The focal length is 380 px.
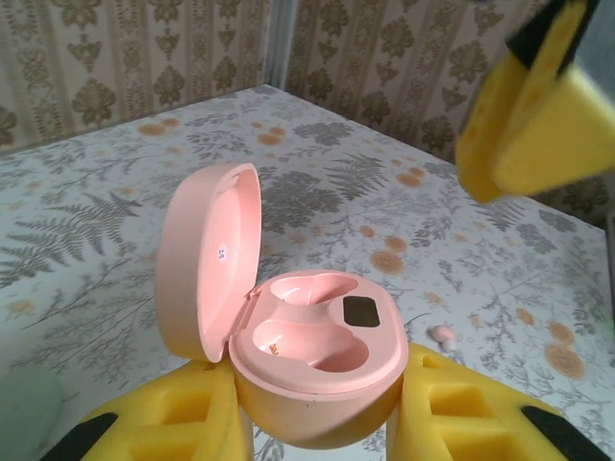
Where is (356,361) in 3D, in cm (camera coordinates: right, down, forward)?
(1.0, 2.8, 7.9)

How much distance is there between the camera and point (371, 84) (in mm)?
772

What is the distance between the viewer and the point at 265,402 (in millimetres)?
70

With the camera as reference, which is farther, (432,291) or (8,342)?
(432,291)

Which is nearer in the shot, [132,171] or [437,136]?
[132,171]

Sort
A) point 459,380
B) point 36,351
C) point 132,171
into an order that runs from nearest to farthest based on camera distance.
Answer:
point 459,380, point 36,351, point 132,171

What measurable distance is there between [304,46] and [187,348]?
0.86m

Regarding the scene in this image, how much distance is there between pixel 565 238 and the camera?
1.844 ft

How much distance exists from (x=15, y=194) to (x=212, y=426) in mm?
467

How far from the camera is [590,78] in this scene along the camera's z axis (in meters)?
0.11

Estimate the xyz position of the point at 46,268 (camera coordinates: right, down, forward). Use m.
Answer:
(-0.241, 0.034, 0.338)

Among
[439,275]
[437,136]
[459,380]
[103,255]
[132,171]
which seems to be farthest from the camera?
[437,136]

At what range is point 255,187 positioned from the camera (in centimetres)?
10.5

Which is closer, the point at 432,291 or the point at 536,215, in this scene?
the point at 432,291

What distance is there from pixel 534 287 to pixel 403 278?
0.17 meters

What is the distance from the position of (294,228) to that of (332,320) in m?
0.37

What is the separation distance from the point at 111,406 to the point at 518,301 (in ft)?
1.51

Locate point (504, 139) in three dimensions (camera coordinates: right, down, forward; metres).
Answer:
(0.066, -0.031, 0.127)

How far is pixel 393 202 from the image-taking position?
1.790 ft

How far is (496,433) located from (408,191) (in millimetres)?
546

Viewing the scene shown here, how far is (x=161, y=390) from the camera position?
68mm

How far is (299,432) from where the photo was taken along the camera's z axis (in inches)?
2.79

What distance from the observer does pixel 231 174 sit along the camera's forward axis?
8.0cm
